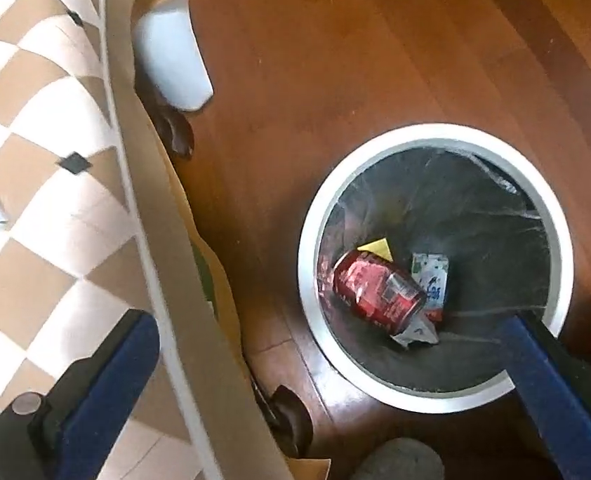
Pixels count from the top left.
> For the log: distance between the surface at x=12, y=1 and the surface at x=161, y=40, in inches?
11.1 inches.
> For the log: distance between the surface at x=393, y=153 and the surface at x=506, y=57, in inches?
20.0 inches.
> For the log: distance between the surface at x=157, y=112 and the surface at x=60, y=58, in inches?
15.9 inches.
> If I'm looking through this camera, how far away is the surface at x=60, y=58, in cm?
21.3 centimetres.
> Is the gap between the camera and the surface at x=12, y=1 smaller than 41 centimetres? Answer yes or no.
Yes.
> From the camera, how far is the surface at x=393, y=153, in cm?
37.7 centimetres.
